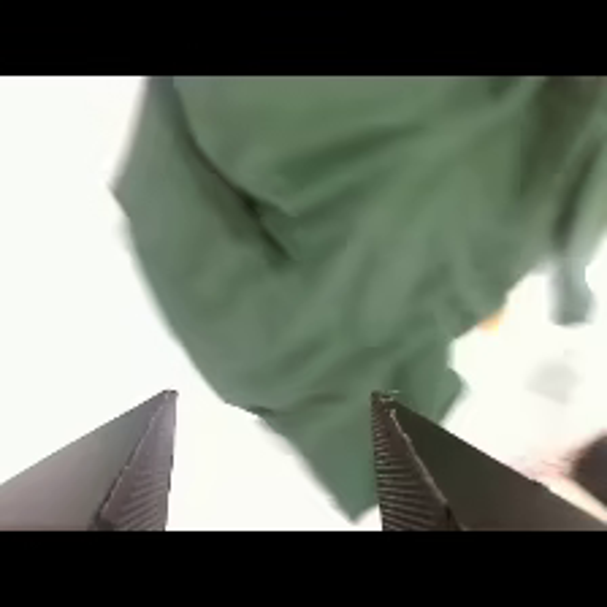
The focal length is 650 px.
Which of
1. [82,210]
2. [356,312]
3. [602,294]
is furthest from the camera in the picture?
[602,294]

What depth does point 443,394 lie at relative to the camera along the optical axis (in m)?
0.542

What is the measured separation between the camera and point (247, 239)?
1.207 ft

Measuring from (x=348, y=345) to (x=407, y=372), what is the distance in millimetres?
84

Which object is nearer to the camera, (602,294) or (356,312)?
(356,312)

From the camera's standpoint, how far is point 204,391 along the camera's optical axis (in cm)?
38.6

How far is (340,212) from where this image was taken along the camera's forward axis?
40.1 cm

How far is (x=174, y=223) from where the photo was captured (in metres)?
0.337

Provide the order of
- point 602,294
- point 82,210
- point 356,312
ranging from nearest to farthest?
1. point 82,210
2. point 356,312
3. point 602,294

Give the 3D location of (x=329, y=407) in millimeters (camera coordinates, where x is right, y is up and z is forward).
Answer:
(33, -66, 460)

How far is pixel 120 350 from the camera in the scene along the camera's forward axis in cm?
34.1

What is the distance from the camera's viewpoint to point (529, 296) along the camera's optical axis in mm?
591

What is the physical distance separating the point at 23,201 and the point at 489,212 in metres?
0.335

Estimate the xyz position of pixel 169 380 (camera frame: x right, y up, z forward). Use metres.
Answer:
(-0.064, -0.038, 0.367)

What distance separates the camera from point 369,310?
1.460 feet

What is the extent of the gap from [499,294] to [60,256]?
374 millimetres

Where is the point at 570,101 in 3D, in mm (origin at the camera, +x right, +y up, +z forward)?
(205, 152, 465)

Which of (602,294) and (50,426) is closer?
(50,426)

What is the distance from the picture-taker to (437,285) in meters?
0.487

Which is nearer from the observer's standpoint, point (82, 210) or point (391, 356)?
point (82, 210)

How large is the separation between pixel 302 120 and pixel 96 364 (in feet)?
0.561

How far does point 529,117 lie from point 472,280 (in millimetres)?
126

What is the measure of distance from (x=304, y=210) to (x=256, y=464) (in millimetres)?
172
